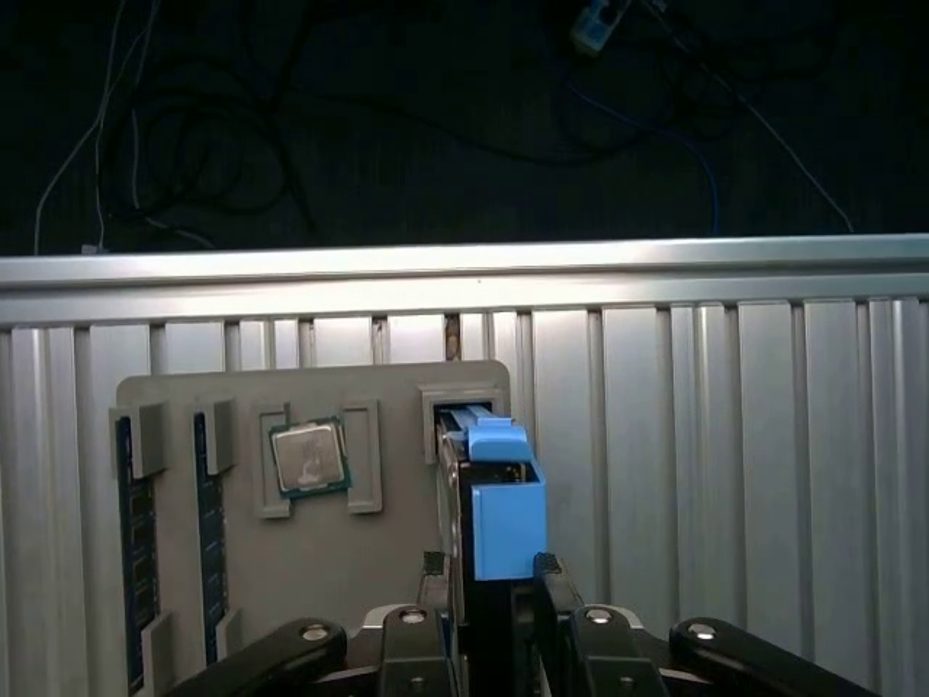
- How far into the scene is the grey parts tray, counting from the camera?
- 30.7 centimetres
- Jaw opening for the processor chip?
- 3.5 centimetres
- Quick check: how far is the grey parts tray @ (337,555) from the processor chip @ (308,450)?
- 6.1 centimetres
